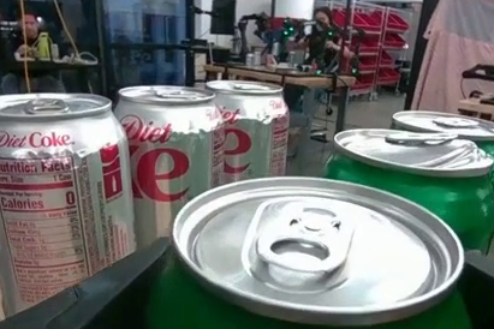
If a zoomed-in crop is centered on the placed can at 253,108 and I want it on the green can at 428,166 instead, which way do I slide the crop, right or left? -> right
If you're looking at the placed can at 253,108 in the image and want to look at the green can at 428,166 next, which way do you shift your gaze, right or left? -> right
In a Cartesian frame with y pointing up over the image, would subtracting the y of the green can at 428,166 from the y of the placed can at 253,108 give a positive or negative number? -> positive
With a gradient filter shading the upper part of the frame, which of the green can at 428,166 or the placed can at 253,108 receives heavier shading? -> the placed can
